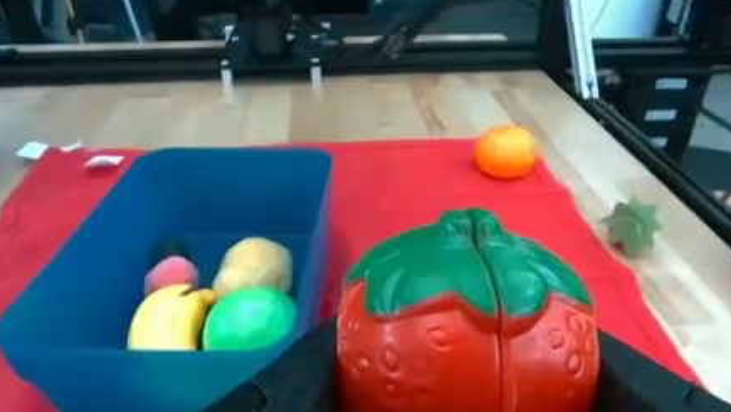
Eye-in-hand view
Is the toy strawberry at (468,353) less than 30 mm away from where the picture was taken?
nope
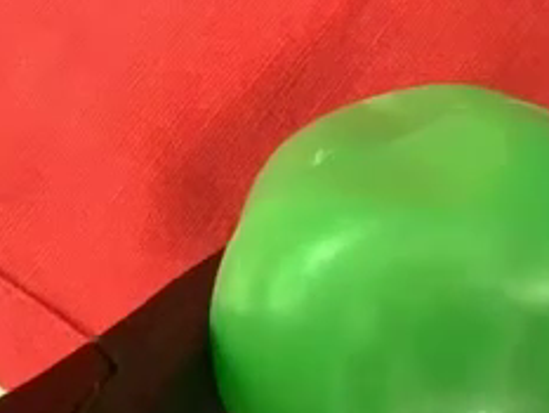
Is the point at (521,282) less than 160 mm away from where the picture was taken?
yep
